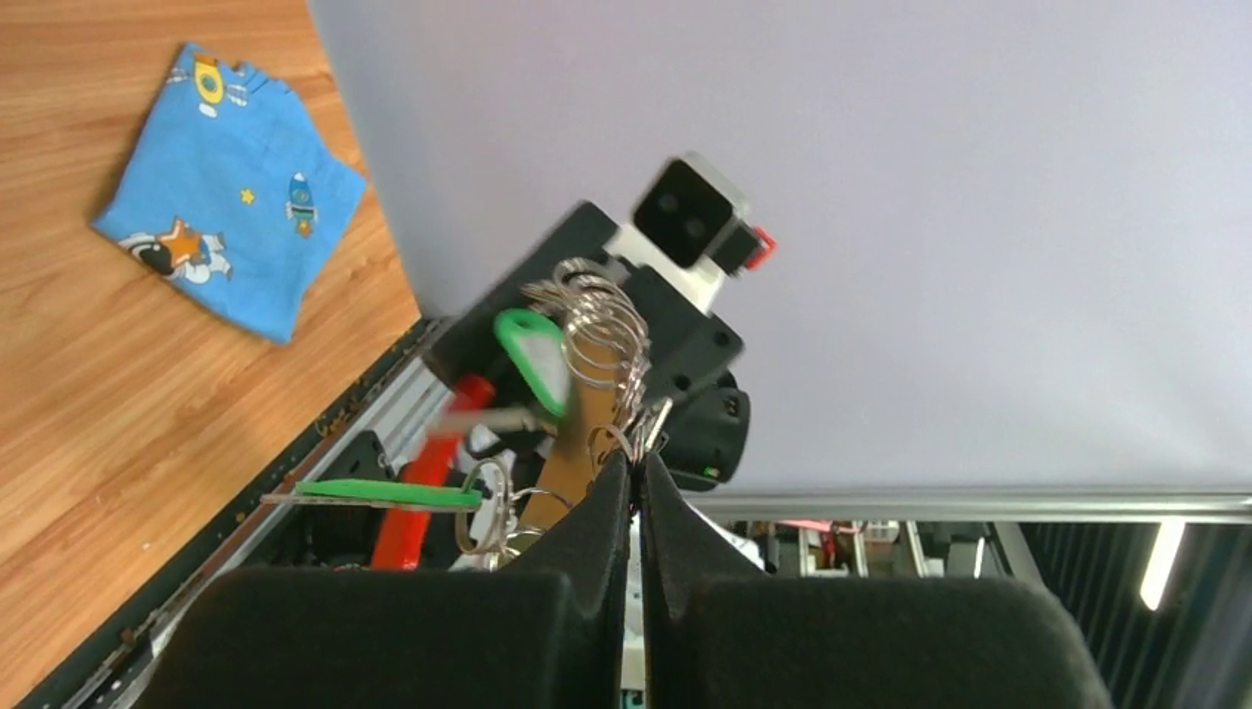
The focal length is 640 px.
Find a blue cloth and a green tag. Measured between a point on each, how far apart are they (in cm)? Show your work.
Blue cloth: pixel (236, 198), depth: about 46.8 cm
Green tag: pixel (523, 346), depth: about 17.9 cm
Offset across the image: about 28.9 cm
Depth offset = 46.8 - 17.9 = 28.9 cm
Total distance = sqrt(offset across the image^2 + depth offset^2) = sqrt(28.9^2 + 28.9^2) = 40.9 cm
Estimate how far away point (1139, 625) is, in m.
3.098
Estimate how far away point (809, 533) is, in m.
4.419
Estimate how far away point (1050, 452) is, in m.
0.735
